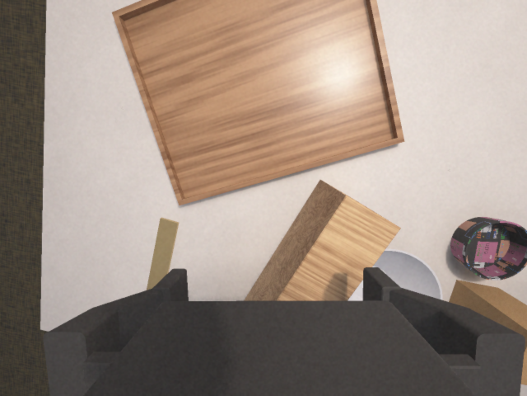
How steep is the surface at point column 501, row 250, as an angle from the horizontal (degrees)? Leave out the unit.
0
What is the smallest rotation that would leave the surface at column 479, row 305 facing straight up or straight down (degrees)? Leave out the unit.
90
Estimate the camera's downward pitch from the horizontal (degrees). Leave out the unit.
79
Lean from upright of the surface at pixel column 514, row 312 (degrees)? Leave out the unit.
0
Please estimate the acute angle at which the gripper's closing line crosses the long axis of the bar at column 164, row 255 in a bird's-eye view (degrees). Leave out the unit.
74
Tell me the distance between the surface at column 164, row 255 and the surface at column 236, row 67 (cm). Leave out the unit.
25
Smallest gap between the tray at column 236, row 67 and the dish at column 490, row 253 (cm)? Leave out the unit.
12
